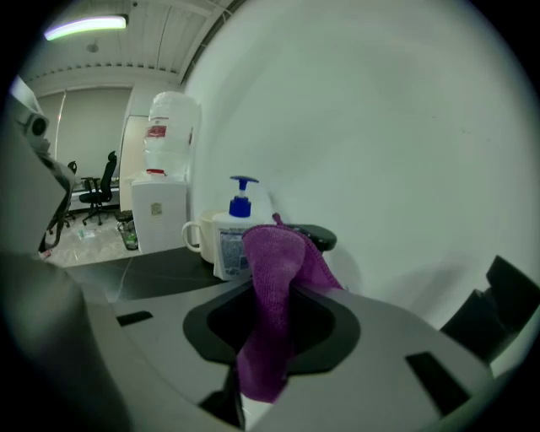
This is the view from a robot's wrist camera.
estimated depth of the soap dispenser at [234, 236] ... 17 cm.
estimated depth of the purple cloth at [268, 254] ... 9 cm.
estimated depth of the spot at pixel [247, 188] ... 24 cm.
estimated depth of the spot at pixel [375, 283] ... 10 cm.
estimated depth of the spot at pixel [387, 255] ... 9 cm.
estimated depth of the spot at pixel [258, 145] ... 21 cm.
